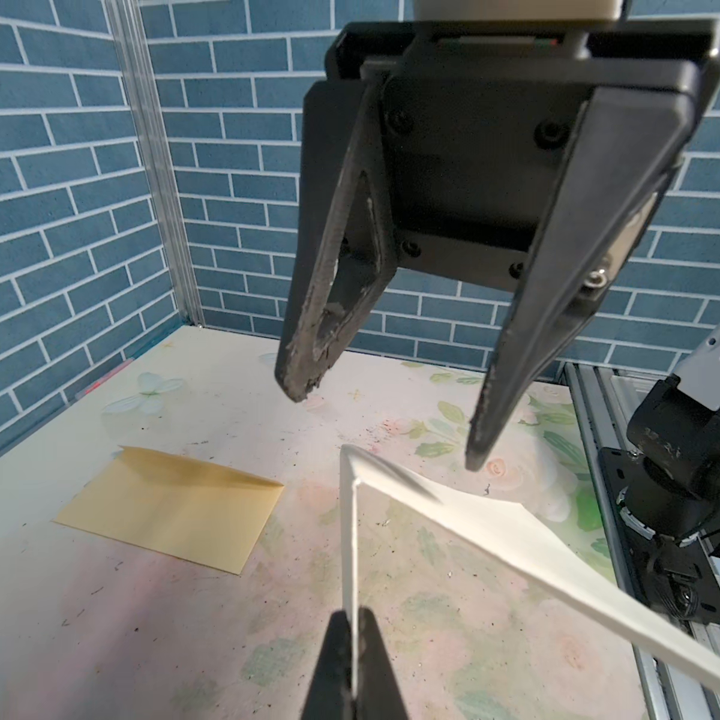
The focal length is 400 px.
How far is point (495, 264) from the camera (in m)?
0.14
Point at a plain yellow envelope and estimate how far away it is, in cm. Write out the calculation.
Pixel: (190, 508)
Edges: (156, 550), (182, 456)
Span in pixels = √((182 - 156)² + (550 - 456)²) = 98 px
True span ≈ 11.6 cm
Distance = focal length · true span / span in pixels = 400 · 11.6 / 98 = 47.3 cm
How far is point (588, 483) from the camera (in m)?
0.48
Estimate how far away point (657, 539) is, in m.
0.40
